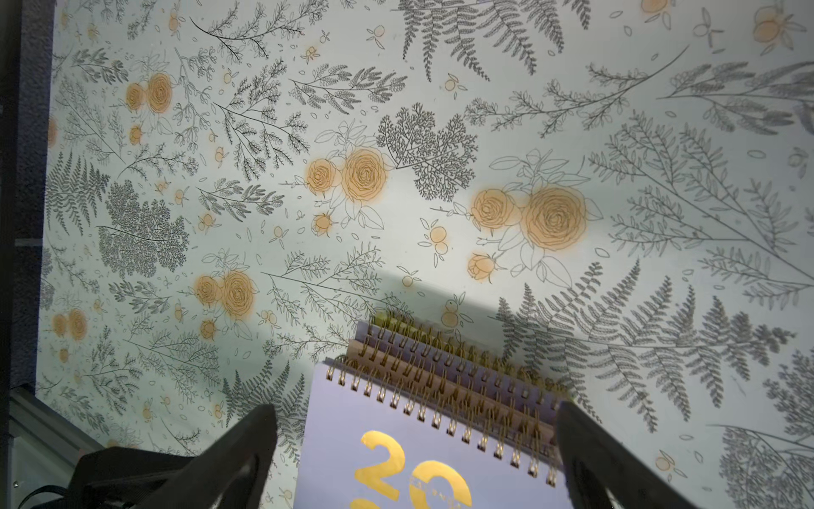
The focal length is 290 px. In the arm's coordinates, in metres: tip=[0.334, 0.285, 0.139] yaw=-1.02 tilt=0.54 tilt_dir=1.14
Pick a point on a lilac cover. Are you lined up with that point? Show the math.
Lilac cover: pixel (343, 414)
Where the gripper would land: (465, 326)
Error right in the image ~ -0.064 m
Error up in the image ~ -0.041 m
Image right, in the arm's axes = (cos(yaw), sin(yaw)) = (cos(-1.02), sin(-1.02)) = (0.523, -0.852)
Image up, in the arm's axes = (-sin(yaw), cos(yaw)) = (0.852, 0.523)
Move = error right * image right + error up * image up = -0.064 * (0.523, -0.852) + (-0.041) * (0.852, 0.523) = (-0.068, 0.033) m
New position = tip + move = (0.334, 0.285) + (-0.068, 0.033) = (0.266, 0.318) m
Length of the move = sqrt((-0.068)**2 + 0.033**2) = 0.076 m
Lined up (within 0.02 m)? 0.076 >= 0.02, so no
